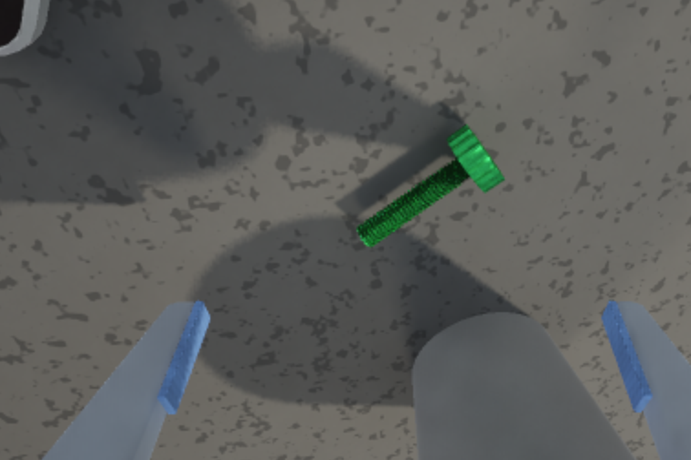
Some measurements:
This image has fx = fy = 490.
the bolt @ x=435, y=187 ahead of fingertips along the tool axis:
34 millimeters
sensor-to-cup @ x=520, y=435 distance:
142 millimeters
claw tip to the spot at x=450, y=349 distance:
71 millimeters
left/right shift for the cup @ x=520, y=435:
Right by 32 millimeters
